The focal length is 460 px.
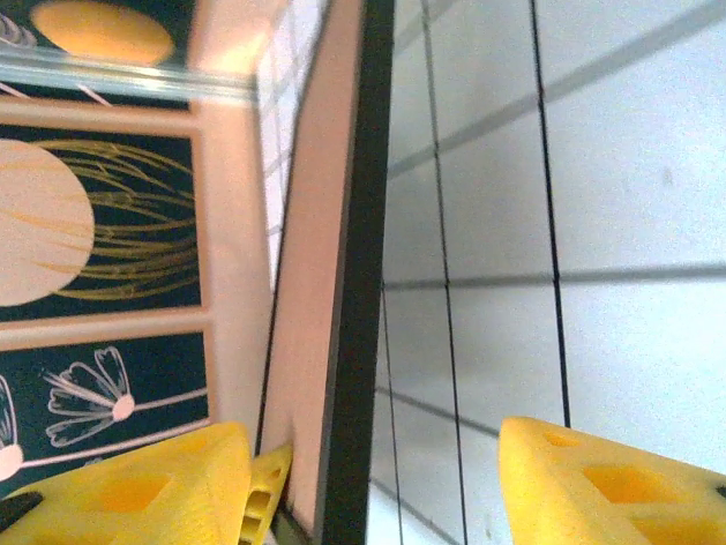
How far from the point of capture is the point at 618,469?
6.9cm

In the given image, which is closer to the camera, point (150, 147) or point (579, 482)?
point (579, 482)

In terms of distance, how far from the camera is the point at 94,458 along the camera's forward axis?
0.725 m

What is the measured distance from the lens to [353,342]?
6.41 inches

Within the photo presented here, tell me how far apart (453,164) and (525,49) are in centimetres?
8.7

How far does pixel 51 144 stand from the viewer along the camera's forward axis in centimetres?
72.8

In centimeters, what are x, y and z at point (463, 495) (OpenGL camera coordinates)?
(7.5, -16.6, -33.7)

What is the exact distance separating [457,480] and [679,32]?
302 mm

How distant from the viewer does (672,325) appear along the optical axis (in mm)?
195

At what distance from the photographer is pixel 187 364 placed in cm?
79.6

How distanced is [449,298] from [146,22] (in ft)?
2.034

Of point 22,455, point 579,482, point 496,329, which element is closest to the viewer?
point 579,482

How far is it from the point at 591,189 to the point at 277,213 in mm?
565

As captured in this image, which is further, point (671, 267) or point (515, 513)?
point (671, 267)

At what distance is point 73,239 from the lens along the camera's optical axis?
0.734m

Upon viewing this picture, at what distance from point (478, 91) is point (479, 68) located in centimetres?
1.4

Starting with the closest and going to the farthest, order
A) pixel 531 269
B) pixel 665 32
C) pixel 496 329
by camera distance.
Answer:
pixel 665 32 < pixel 531 269 < pixel 496 329

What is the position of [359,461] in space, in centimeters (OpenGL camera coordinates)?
(-0.1, -6.3, -15.1)

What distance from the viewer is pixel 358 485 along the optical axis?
148 millimetres

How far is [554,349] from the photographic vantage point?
25.2 cm

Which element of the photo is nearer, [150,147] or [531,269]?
[531,269]

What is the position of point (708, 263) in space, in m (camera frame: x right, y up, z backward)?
(0.138, 0.003, -0.181)

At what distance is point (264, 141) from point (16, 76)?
38.6 cm
